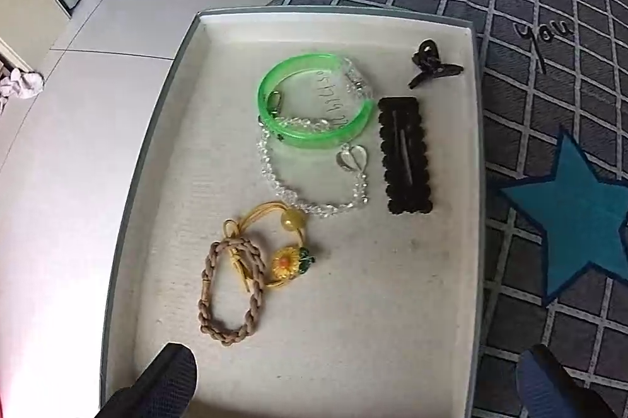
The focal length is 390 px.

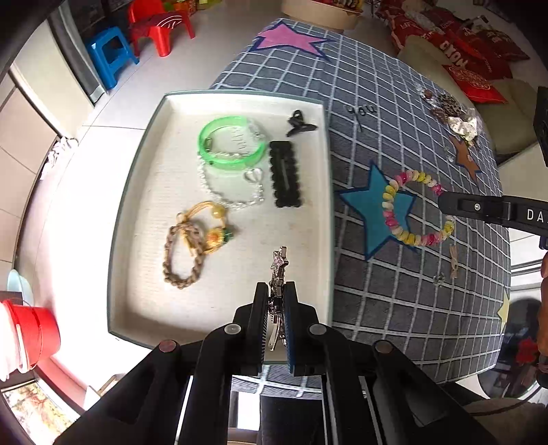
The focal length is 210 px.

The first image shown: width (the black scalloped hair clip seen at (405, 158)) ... 28 mm
